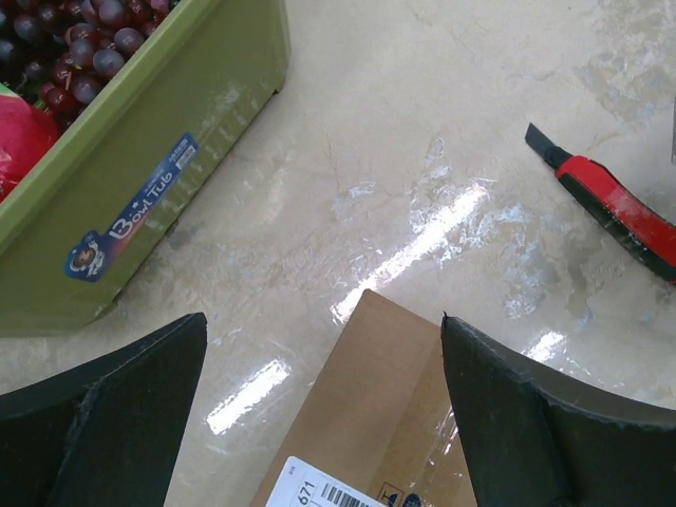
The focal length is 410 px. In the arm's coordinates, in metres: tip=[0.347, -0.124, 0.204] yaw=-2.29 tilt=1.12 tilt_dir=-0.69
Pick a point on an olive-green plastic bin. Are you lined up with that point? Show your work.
Olive-green plastic bin: at (203, 76)
Spot straight below the gripper: (339, 343)
Gap right in the image ≈ -0.084 m
Gap up in the image ≈ 0.163 m
Image right, in the arm's axes = (cos(yaw), sin(yaw)) = (cos(-2.29), sin(-2.29)) = (-0.659, -0.752)
Image up, in the arm's axes = (-sin(yaw), cos(yaw)) = (0.752, -0.659)
Move = gap right * image right + gap up * image up = -0.084 * (-0.659, -0.752) + 0.163 * (0.752, -0.659) = (0.178, -0.044) m
New position = tip + move = (0.347, -0.124) + (0.178, -0.044) = (0.525, -0.168) m
Distance to move = sqrt(0.178^2 + (-0.044)^2) = 0.183 m
Lined up (within 0.02 m)? 0.183 >= 0.02, so no
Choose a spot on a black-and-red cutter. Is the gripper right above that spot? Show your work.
Black-and-red cutter: at (641, 231)
Spot straight below the gripper: (339, 343)
Gap right in the image ≈ 0.238 m
Gap up in the image ≈ 0.091 m
Image right, in the arm's axes = (cos(yaw), sin(yaw)) = (cos(-2.29), sin(-2.29)) = (-0.659, -0.752)
Image up, in the arm's axes = (-sin(yaw), cos(yaw)) = (0.752, -0.659)
Move = gap right * image right + gap up * image up = 0.238 * (-0.659, -0.752) + 0.091 * (0.752, -0.659) = (-0.088, -0.239) m
New position = tip + move = (0.347, -0.124) + (-0.088, -0.239) = (0.259, -0.363) m
Distance to move = sqrt((-0.088)^2 + (-0.239)^2) = 0.255 m
Lined up (within 0.02 m)? 0.255 >= 0.02, so no
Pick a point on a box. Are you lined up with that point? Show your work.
Box: at (374, 425)
Spot straight below the gripper: (339, 343)
Gap right in the image ≈ 0.019 m
Gap up in the image ≈ -0.044 m
Image right, in the arm's axes = (cos(yaw), sin(yaw)) = (cos(-2.29), sin(-2.29)) = (-0.659, -0.752)
Image up, in the arm's axes = (-sin(yaw), cos(yaw)) = (0.752, -0.659)
Move = gap right * image right + gap up * image up = 0.019 * (-0.659, -0.752) + (-0.044) * (0.752, -0.659) = (-0.046, 0.015) m
New position = tip + move = (0.347, -0.124) + (-0.046, 0.015) = (0.301, -0.109) m
Distance to move = sqrt((-0.046)^2 + 0.015^2) = 0.048 m
Lined up (within 0.02 m)? 0.048 >= 0.02, so no
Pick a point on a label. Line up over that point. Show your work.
Label: at (90, 259)
Spot straight below the gripper: (339, 343)
Gap right in the image ≈ -0.161 m
Gap up in the image ≈ 0.053 m
Image right, in the arm's axes = (cos(yaw), sin(yaw)) = (cos(-2.29), sin(-2.29)) = (-0.659, -0.752)
Image up, in the arm's axes = (-sin(yaw), cos(yaw)) = (0.752, -0.659)
Move = gap right * image right + gap up * image up = -0.161 * (-0.659, -0.752) + 0.053 * (0.752, -0.659) = (0.146, 0.086) m
New position = tip + move = (0.347, -0.124) + (0.146, 0.086) = (0.493, -0.038) m
Distance to move = sqrt(0.146^2 + 0.086^2) = 0.169 m
Lined up before moving (within 0.02 m)? 0.169 >= 0.02, so no
